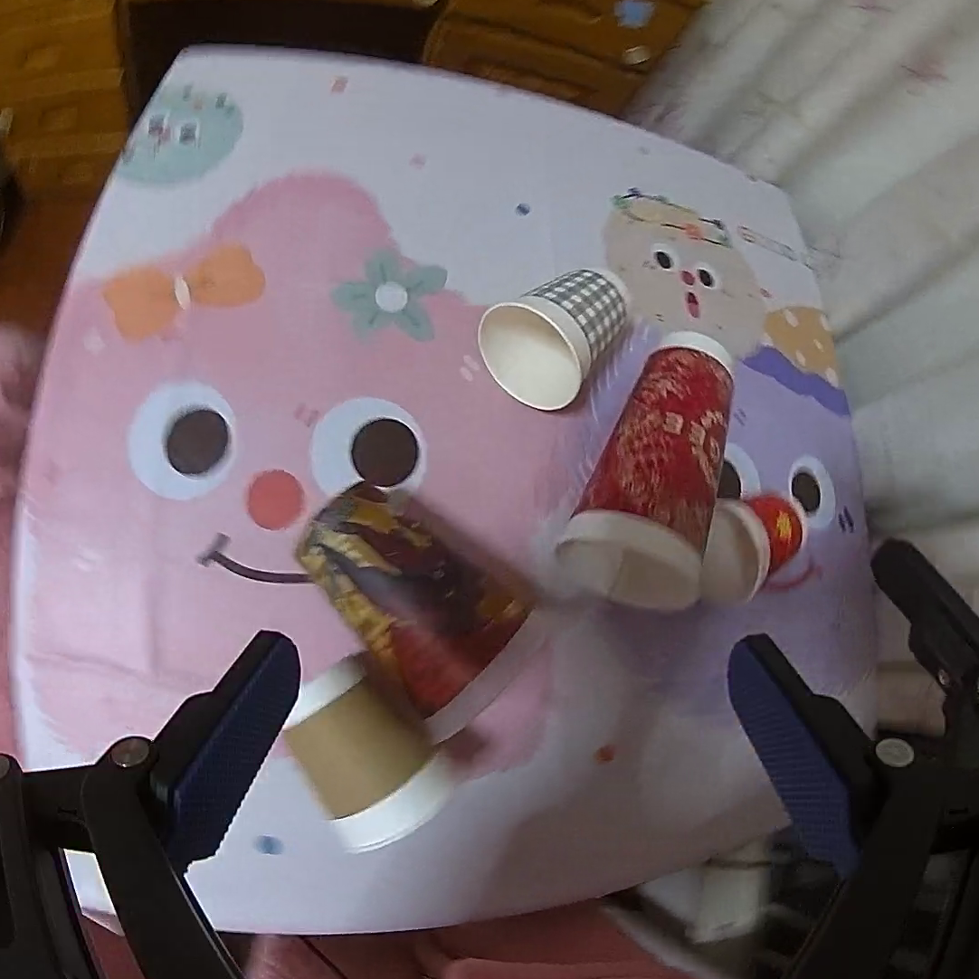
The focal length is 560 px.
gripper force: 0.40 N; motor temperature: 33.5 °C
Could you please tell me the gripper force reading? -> The gripper force reading is 0.40 N.
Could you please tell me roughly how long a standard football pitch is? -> A standard football pitch is roughly 105 metres long.
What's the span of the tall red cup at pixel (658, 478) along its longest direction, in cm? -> around 19.1 centimeters
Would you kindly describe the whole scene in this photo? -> Several paper cups in different colours and patterns are lying on their sides on a table decorated with pastel cartoon faces. Dark gripper fingers with blue pads reach in from both lower sides. Wooden furniture stands behind the table, and a pale curtain hangs on the right.
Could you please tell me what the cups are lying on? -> A table with a cartoon-patterned cover.
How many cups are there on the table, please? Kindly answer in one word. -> Five
